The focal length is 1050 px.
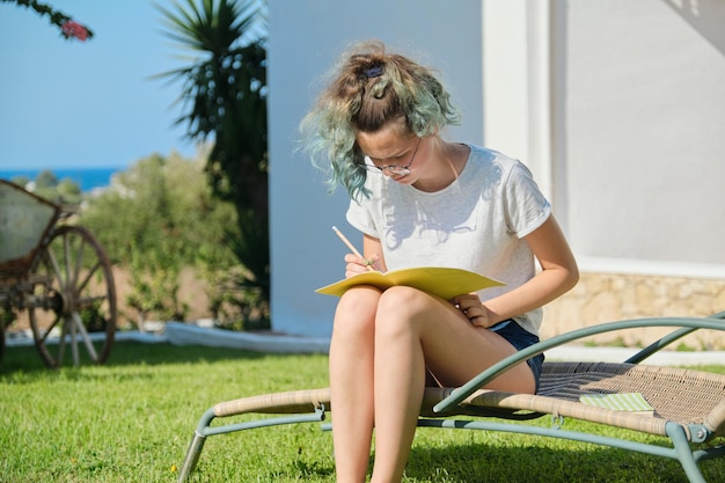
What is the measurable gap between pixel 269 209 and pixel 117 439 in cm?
580

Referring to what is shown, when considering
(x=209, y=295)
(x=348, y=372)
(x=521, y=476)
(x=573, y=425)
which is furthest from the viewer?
(x=209, y=295)

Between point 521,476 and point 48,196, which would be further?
point 48,196

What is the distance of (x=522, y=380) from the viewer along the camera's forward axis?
285cm

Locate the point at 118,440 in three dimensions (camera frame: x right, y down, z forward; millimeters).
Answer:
(-890, 727, 3846)

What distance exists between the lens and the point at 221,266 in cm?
1126

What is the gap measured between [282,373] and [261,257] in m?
4.06

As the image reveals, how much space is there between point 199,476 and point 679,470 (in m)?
1.50

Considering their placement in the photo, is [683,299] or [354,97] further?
[683,299]

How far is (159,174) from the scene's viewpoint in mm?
25672

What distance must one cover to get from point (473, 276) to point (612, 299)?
459 centimetres

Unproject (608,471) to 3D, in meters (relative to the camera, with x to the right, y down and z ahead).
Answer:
(0.77, 0.72, 3.31)

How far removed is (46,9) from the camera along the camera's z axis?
6.63 meters

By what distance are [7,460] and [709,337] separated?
4.45 m

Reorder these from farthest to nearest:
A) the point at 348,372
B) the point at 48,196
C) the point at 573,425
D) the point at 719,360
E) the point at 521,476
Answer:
the point at 48,196 → the point at 719,360 → the point at 573,425 → the point at 521,476 → the point at 348,372

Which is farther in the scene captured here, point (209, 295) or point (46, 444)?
point (209, 295)

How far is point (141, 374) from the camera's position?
235 inches

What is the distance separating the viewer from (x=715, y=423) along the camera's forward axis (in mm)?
2355

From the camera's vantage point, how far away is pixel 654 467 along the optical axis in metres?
3.36

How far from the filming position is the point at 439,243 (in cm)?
296

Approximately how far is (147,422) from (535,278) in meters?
2.02

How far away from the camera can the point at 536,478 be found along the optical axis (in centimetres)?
324

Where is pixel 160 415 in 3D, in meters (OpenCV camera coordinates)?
(-0.84, 0.73, 4.40)
